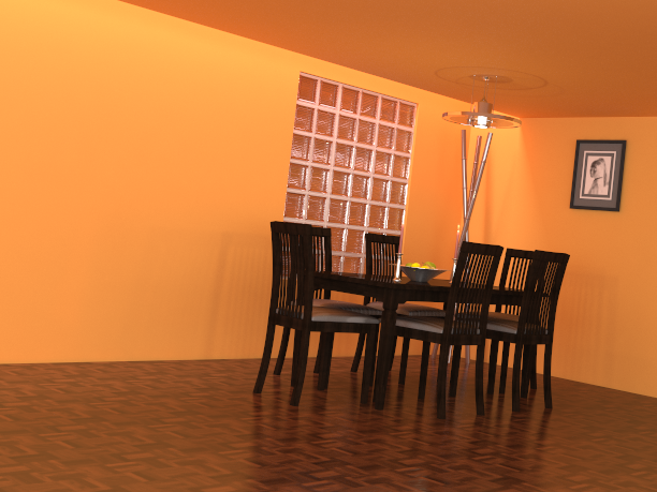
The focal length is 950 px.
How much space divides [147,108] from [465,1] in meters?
2.01

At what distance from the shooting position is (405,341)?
16.9 ft

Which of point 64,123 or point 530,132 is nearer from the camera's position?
point 64,123

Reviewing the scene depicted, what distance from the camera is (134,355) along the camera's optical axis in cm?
506

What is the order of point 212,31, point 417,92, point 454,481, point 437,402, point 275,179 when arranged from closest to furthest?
point 454,481 < point 437,402 < point 212,31 < point 275,179 < point 417,92

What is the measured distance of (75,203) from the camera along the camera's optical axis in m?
4.75

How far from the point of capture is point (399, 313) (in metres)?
5.21

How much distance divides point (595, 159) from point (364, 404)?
102 inches

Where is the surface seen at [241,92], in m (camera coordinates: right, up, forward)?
(-0.49, 0.86, 5.38)

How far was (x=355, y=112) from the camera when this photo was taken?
603 centimetres

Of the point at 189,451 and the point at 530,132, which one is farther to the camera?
the point at 530,132

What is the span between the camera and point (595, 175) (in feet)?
19.8

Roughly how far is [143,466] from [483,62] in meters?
2.74

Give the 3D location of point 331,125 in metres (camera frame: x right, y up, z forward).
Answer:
(0.02, 0.75, 5.89)

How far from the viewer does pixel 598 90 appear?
5123 millimetres

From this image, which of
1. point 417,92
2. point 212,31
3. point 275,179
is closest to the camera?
point 212,31

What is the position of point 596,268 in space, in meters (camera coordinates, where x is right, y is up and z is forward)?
(1.71, -0.15, 6.00)

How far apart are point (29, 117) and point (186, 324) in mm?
1400

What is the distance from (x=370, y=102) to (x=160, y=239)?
70.0 inches

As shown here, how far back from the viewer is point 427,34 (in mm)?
4266

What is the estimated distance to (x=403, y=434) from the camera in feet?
12.5

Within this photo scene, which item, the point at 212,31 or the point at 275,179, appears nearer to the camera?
the point at 212,31

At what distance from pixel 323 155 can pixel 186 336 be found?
1.42m
